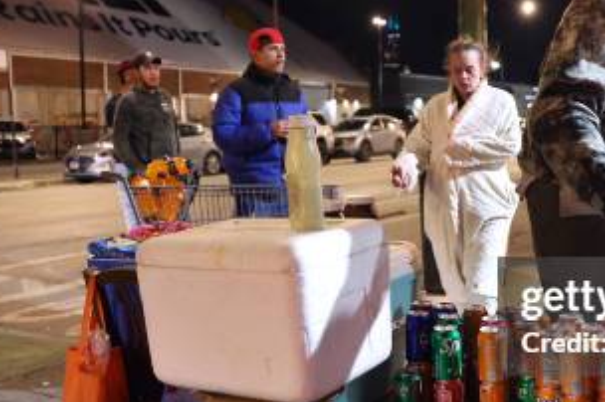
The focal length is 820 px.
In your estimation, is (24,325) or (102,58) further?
(102,58)

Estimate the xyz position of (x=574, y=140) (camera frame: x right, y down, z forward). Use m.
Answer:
(0.73, -0.16, 2.14)

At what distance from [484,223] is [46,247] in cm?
718

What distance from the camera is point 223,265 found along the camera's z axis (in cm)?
204

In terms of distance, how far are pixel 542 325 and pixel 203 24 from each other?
3577 centimetres

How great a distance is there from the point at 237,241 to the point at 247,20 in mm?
39424

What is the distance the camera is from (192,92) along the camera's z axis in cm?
3993

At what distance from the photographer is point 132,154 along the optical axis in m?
7.33

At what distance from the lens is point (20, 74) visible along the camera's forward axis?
111 ft

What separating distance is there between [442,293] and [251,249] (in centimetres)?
391

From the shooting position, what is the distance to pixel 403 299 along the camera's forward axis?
293 cm

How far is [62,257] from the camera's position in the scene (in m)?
9.80

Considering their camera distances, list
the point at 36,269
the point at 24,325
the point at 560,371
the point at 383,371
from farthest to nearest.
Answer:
the point at 36,269 > the point at 24,325 > the point at 383,371 > the point at 560,371

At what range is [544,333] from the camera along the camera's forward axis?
2275mm

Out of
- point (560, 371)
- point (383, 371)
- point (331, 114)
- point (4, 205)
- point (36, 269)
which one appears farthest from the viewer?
point (331, 114)

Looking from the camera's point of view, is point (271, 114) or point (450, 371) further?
point (271, 114)

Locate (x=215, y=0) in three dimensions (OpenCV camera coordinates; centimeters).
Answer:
(-418, -979, 4065)

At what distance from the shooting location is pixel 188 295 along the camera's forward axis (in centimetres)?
213

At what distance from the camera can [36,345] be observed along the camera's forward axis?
6185 millimetres

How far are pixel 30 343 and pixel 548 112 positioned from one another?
4980 millimetres

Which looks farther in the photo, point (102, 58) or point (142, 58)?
point (102, 58)

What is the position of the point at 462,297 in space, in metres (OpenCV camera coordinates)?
(0.96, 0.58, 4.87)

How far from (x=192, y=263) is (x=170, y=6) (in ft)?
119
